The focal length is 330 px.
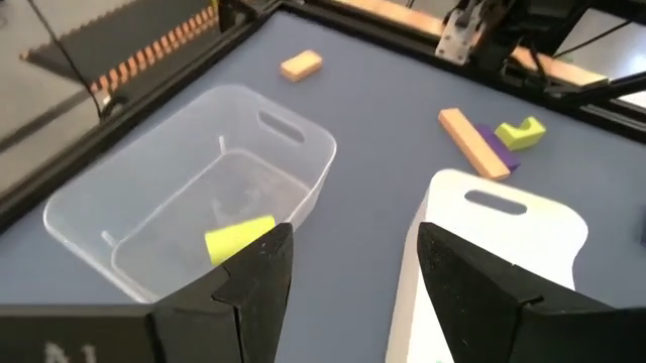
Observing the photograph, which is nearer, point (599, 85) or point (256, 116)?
point (256, 116)

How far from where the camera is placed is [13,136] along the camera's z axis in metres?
1.362

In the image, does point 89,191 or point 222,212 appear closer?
point 89,191

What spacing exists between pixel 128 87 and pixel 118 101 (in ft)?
1.216

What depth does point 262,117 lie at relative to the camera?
0.331 m

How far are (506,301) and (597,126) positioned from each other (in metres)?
0.589

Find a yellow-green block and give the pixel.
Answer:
[239,239]

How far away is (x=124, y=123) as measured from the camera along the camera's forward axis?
0.364 m

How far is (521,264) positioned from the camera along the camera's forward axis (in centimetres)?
32.4

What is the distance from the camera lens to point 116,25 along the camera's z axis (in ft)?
6.299

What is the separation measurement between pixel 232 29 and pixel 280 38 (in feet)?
0.242

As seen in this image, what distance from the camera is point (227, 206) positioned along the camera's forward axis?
0.330 m

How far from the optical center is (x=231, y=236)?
27.4 cm

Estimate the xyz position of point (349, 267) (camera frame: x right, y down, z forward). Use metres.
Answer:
(0.023, 0.078, 0.309)

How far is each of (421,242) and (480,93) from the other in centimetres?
48.7

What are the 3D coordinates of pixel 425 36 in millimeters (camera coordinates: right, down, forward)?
(172, -256, 563)

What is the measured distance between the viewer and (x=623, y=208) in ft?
1.324
